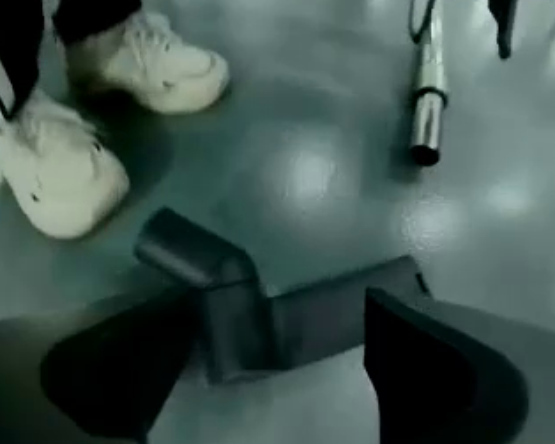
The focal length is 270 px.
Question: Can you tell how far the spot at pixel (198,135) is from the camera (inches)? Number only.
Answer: 11.2

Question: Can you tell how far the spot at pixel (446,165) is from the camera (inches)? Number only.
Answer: 10.7

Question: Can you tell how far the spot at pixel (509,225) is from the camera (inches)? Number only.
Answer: 9.4

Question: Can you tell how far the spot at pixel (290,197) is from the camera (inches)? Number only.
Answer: 10.1

